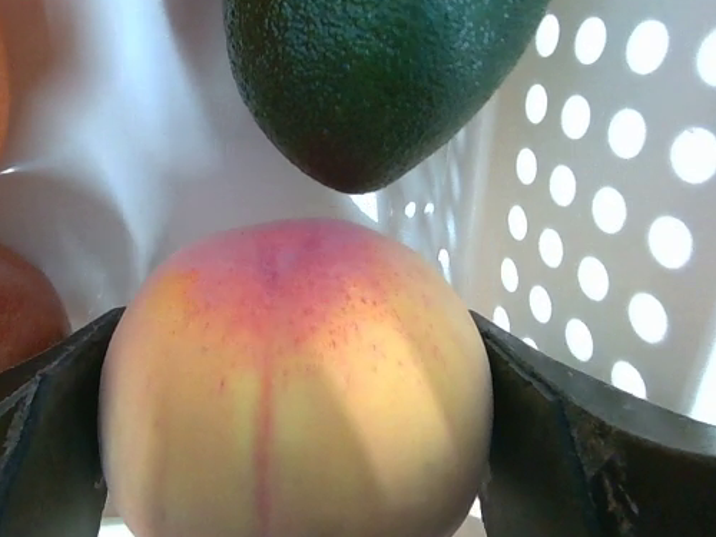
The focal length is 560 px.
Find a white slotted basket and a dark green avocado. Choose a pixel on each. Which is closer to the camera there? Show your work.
White slotted basket: at (126, 96), depth ~ 13.5 cm
Dark green avocado: at (380, 23), depth ~ 8.3 cm
Compare the depths: 8.3 < 13.5
Closer: dark green avocado
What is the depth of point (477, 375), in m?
0.102
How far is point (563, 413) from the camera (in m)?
0.086
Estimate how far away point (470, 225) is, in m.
0.154
